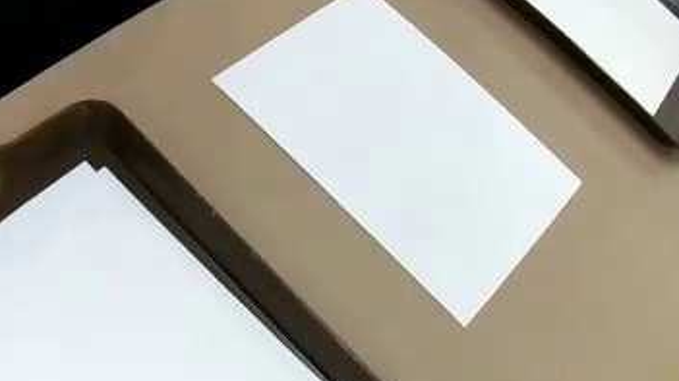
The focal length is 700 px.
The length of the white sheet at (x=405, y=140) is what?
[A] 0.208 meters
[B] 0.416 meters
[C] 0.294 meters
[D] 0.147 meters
[C]
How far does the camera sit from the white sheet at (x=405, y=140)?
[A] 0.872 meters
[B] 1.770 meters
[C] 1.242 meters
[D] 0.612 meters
[D]
